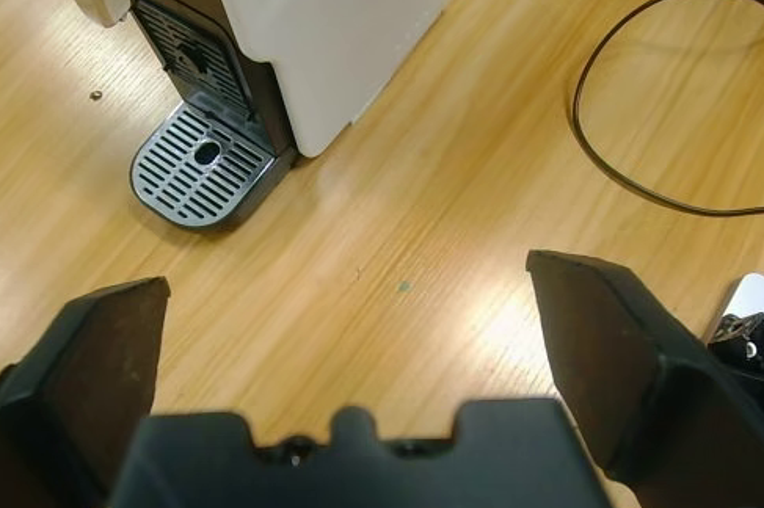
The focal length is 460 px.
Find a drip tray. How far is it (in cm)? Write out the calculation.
Pixel: (200, 171)
Opposite edges: (147, 140), (253, 207)
Apparent size = sqrt((253 - 147)^2 + (207 - 140)^2) = 125 px
Physical size ≈ 8.7 cm
Distance = focal length * physical size / apparent size = 460 * 8.7 / 125 = 32.0 cm
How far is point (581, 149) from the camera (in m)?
0.322
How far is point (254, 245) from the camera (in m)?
0.319
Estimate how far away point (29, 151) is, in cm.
35.1
